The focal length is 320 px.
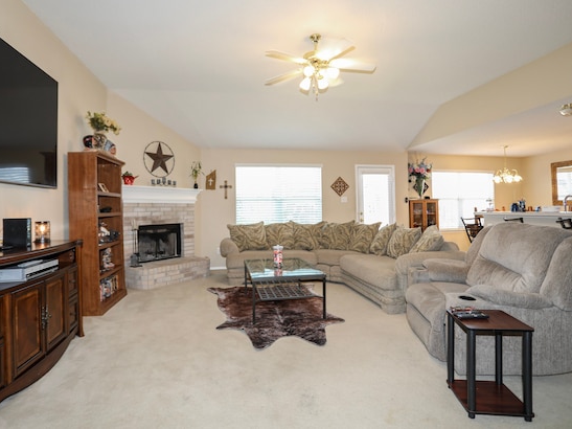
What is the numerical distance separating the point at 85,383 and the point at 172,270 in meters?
2.92

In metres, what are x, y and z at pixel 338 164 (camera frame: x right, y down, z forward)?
(1.15, -1.09, 7.11)

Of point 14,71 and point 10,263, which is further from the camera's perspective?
point 14,71

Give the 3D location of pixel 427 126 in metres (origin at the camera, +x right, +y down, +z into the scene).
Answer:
(2.70, -1.69, 6.23)

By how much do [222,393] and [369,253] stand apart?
3.54 meters

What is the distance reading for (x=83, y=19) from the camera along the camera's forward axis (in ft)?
9.71

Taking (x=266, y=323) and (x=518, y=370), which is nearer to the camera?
(x=518, y=370)

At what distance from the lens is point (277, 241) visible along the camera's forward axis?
5732 mm

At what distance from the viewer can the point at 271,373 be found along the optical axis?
2.31 m

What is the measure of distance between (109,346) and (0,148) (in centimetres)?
177

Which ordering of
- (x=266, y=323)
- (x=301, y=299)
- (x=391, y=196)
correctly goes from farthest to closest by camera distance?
(x=391, y=196) → (x=301, y=299) → (x=266, y=323)

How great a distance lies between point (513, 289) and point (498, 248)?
19.2 inches

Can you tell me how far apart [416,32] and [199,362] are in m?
3.67

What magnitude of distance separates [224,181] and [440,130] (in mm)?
4205

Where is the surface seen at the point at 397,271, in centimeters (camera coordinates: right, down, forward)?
(125, 64, 363)

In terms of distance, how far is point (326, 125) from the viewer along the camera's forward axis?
6.02 metres

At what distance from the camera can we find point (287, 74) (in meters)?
3.34

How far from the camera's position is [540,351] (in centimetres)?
223

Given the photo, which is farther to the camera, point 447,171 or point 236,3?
point 447,171

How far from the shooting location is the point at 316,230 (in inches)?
233

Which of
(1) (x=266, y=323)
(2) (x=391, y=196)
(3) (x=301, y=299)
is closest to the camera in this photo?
(1) (x=266, y=323)

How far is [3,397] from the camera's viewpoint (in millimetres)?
1828

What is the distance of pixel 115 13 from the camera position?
285 centimetres
